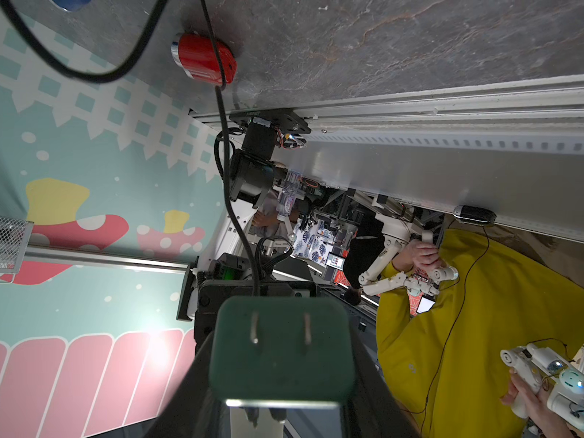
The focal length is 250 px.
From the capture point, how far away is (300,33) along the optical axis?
0.720 ft

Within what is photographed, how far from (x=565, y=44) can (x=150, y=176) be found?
743 millimetres

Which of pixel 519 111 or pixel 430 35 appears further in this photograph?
pixel 519 111

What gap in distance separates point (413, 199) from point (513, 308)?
0.357m

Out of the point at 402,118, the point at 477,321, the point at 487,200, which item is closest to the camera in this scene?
the point at 402,118

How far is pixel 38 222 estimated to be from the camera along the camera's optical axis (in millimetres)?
512

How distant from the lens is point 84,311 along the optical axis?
0.622 m

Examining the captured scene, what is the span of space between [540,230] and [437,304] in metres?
0.331

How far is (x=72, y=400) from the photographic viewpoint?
2.148 feet

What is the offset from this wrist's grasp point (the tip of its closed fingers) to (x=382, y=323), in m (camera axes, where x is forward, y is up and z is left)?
(0.798, -0.293, -0.322)

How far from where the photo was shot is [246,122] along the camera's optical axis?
1.681 ft

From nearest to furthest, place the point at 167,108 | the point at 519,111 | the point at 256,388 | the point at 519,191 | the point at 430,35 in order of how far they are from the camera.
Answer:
1. the point at 256,388
2. the point at 430,35
3. the point at 519,111
4. the point at 519,191
5. the point at 167,108

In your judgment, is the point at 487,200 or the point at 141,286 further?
the point at 141,286

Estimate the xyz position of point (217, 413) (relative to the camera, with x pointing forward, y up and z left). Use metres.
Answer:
(0.071, -0.052, 0.022)

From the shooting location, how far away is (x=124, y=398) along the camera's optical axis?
29.75 inches

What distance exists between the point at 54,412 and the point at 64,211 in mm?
520

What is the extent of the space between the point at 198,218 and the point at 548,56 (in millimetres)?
776

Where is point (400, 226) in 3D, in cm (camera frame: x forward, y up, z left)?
(103.5, -2.8, -44.1)

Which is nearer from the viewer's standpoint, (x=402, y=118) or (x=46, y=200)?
(x=402, y=118)

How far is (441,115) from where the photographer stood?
0.891 feet

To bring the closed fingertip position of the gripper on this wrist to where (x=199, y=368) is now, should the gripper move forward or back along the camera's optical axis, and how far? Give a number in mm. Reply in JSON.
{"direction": "back", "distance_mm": 21}

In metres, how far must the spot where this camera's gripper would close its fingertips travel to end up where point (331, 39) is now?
0.233

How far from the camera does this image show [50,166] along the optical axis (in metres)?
0.504

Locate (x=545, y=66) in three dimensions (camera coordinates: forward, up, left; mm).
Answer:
(177, 98, -174)

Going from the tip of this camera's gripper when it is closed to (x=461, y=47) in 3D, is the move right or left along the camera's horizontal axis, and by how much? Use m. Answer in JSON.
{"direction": "right", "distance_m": 0.128}

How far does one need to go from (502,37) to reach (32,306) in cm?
89.2

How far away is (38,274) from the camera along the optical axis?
536 mm
